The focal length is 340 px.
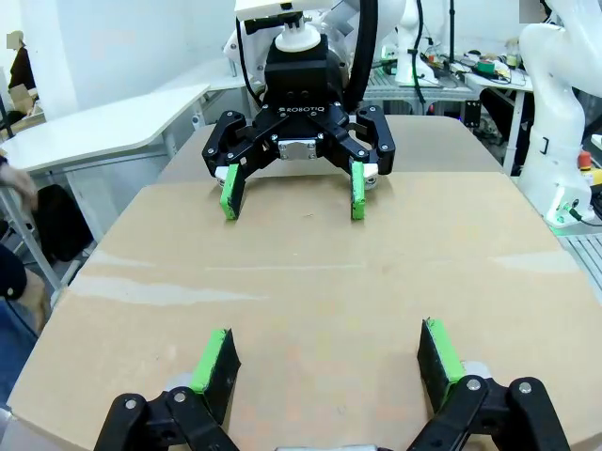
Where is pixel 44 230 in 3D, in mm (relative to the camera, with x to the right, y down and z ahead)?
(-1617, 0, 1729)

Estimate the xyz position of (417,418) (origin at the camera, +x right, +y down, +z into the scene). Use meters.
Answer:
(0.044, 0.072, 0.112)

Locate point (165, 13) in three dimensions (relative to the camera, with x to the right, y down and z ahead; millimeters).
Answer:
(-991, -1586, 2000)

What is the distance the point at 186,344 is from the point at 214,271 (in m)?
0.05

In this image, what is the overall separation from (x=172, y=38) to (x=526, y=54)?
2.42 metres

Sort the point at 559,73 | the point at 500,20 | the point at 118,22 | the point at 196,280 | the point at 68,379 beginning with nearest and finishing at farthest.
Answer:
1. the point at 68,379
2. the point at 196,280
3. the point at 559,73
4. the point at 118,22
5. the point at 500,20

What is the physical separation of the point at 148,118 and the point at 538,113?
973mm

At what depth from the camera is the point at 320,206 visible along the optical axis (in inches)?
10.03

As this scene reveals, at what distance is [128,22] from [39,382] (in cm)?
215.4

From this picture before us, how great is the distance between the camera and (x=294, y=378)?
0.13 m

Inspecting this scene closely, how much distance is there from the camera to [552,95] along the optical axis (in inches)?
18.75

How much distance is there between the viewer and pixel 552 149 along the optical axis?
51.3 centimetres

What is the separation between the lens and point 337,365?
0.14 metres

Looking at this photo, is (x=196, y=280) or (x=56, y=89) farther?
(x=56, y=89)

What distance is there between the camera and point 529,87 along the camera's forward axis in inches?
51.65

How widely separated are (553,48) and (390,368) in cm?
63.3

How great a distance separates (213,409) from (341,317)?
0.252ft

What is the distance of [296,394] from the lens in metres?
0.13

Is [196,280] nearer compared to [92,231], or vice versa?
[196,280]

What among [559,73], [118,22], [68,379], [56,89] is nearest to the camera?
[68,379]

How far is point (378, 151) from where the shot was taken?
24.4 centimetres

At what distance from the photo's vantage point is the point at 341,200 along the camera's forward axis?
10.16 inches

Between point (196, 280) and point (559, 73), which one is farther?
point (559, 73)
